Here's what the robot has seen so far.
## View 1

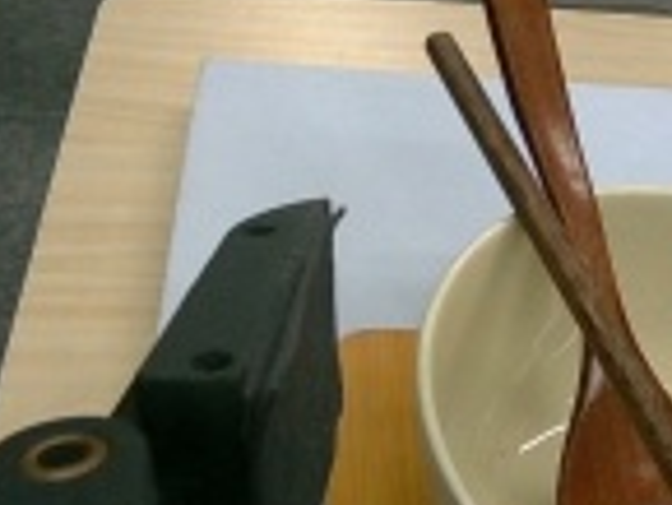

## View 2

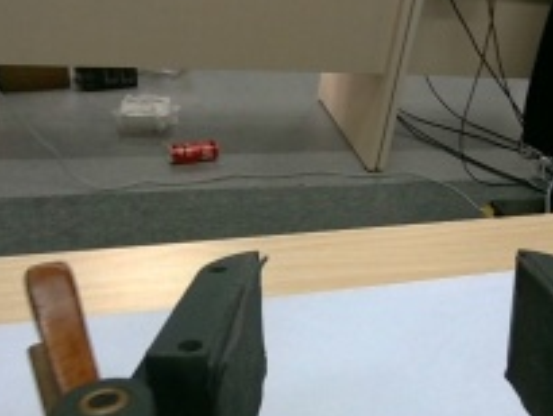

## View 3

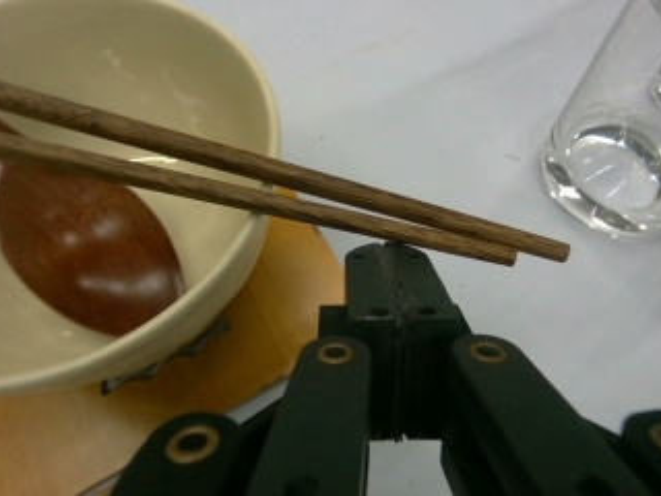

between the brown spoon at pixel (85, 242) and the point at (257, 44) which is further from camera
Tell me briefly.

My answer is the point at (257, 44).

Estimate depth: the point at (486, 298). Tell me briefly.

About 17.2 centimetres from the camera.

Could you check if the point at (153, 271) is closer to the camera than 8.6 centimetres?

no

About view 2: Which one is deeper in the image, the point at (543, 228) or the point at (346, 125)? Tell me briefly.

The point at (346, 125) is farther.

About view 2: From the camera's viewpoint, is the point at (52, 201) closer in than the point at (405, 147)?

yes

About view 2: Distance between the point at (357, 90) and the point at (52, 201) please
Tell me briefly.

I'd say 99.3 centimetres.

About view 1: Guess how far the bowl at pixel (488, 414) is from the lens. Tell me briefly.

22.6 centimetres or so.

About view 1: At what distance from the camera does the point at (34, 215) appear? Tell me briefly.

Its depth is about 126.7 centimetres.

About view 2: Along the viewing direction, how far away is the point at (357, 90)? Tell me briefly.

Somewhere near 195.5 centimetres.

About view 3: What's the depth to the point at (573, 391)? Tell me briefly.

Around 15.8 centimetres.

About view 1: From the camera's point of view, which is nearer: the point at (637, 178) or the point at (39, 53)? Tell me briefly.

The point at (637, 178) is nearer the lens.

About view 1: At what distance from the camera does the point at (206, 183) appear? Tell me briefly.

Its depth is about 32.6 centimetres.

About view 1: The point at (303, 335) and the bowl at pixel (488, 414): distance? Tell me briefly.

14.9 centimetres or so.

